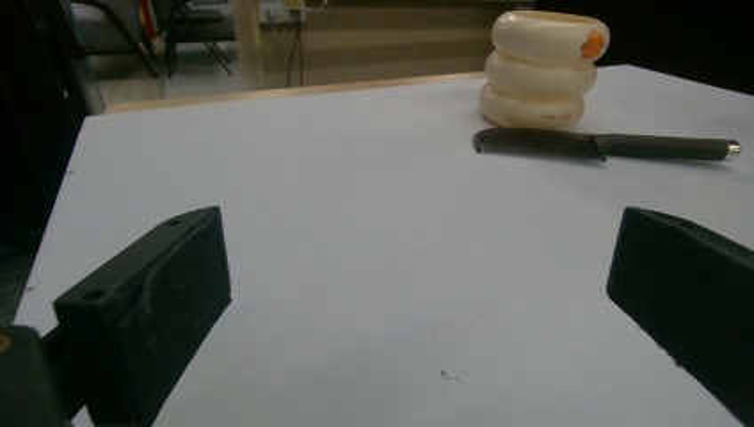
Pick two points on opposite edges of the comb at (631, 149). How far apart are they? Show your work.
True size ≈ 21.2 cm
Opposite edges: (473, 141), (727, 155)
Size in pixels = √((727 - 473)² + (155 - 141)²) = 254 px
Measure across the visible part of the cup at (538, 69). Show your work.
True size ≈ 9.9 cm
Opposite edges: (486, 61), (595, 79)
Size in pixels = √((595 - 486)² + (79 - 61)²) = 110 px
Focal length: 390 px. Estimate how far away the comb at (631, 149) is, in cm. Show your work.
Distance from the camera = focal length · true size / size in pixels = 390 · 21.2 / 254 = 32.6 cm
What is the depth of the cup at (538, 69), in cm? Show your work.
Distance from the camera = focal length · true size / size in pixels = 390 · 9.9 / 110 = 35.1 cm
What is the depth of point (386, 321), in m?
0.17
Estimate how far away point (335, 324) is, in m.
0.17
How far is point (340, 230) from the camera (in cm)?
23.1
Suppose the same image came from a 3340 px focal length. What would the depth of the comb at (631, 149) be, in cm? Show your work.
Distance from the camera = focal length · true size / size in pixels = 3340 · 21.2 / 254 = 278.8 cm
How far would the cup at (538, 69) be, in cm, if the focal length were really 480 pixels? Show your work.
Distance from the camera = focal length · true size / size in pixels = 480 · 9.9 / 110 = 43.2 cm
